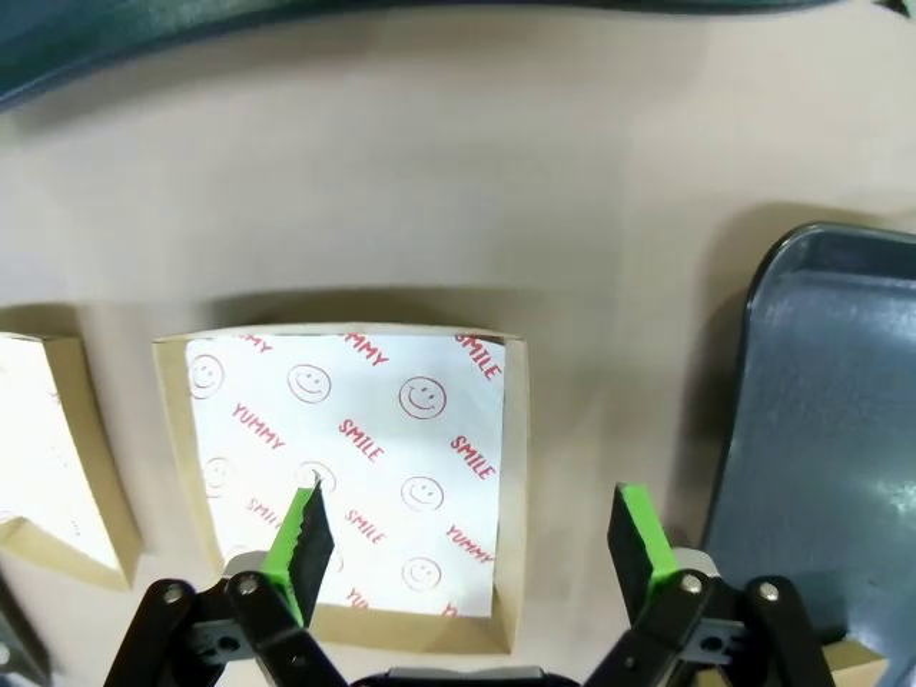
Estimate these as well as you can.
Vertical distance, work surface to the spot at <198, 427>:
1.7 cm.
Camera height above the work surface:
18.0 cm.
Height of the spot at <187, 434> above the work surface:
2.2 cm.
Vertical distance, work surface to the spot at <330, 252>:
0.0 cm.
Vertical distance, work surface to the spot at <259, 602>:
11.3 cm.
